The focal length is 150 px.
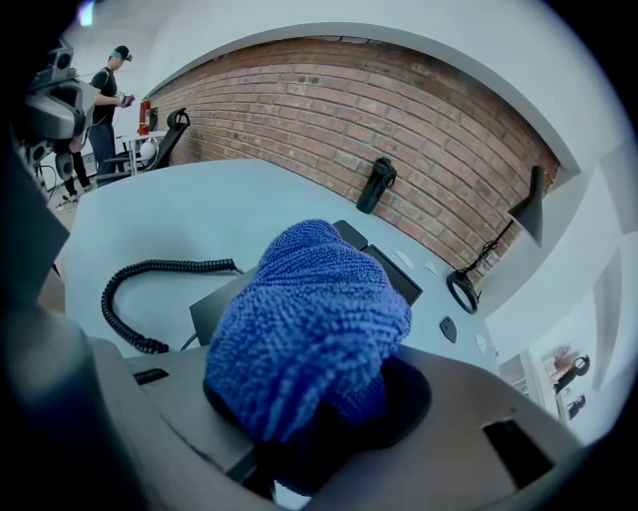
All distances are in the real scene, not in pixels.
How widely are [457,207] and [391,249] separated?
0.348 meters

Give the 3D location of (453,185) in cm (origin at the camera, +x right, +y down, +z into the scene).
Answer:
(48.3, -24.8, 41.1)

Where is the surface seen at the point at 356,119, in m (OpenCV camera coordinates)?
(0.141, -0.517, 0.458)

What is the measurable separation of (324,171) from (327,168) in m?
0.019

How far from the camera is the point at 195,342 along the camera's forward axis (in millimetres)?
103

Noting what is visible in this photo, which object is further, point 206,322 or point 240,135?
point 240,135

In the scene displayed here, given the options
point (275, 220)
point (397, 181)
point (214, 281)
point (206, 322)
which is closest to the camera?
point (206, 322)

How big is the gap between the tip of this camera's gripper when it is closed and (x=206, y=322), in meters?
0.089

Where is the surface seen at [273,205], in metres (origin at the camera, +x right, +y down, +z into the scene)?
(-0.115, -0.122, 0.359)

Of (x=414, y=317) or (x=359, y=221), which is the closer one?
(x=414, y=317)

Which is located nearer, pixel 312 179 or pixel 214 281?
pixel 214 281

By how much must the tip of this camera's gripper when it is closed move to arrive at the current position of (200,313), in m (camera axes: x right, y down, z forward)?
(-0.097, 0.000, 0.001)

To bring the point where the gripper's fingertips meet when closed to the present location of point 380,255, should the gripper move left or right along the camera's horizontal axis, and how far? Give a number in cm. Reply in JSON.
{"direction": "right", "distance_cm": 6.9}

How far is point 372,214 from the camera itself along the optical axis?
58.9 centimetres

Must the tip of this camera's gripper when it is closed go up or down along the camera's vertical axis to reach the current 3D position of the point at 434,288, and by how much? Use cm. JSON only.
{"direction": "down", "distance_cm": 4.0}

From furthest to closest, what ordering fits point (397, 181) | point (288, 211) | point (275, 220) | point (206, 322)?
point (397, 181), point (288, 211), point (275, 220), point (206, 322)

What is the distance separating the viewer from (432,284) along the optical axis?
34.8 cm

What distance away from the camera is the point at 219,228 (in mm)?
233

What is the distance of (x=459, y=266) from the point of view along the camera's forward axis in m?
0.511

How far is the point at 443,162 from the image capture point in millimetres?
395

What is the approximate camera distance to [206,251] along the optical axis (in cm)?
19.0

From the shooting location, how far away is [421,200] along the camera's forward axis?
19.35 inches

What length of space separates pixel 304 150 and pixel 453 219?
687mm

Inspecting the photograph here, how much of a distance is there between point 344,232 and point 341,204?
415 mm

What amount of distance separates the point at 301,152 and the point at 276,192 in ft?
1.116

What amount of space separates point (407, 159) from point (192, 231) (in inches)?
25.95

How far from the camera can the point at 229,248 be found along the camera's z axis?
211mm
